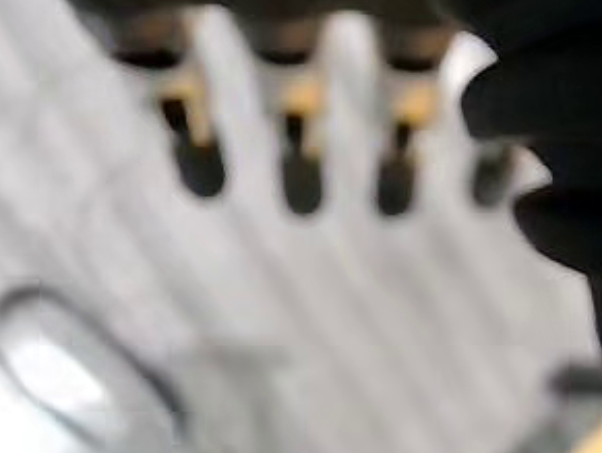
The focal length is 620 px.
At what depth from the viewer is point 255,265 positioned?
595 millimetres

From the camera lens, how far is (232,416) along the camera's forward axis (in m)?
0.556

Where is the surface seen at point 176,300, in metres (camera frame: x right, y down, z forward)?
(-0.112, 0.068, 0.564)

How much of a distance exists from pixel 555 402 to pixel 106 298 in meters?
0.488

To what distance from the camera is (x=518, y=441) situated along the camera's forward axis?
0.643 metres

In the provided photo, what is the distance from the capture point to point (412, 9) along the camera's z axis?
0.111 meters

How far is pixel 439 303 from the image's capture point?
651 millimetres

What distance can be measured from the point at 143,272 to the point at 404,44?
468mm

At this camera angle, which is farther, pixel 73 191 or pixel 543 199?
pixel 73 191

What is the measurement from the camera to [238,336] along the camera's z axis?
575 mm

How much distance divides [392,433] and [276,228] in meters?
0.235

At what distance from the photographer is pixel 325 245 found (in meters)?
0.623

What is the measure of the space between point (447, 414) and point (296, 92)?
54.7cm

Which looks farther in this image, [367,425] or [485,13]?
[367,425]

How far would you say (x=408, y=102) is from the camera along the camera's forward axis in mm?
154

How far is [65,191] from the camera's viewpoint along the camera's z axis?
55.9cm

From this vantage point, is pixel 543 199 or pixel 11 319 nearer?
pixel 543 199

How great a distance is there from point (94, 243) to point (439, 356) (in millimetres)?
357

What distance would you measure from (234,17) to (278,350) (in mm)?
496

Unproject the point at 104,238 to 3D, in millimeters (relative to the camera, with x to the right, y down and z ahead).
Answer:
(-172, 13, 558)

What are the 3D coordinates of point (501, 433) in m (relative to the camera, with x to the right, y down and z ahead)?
(0.217, 0.222, 0.639)
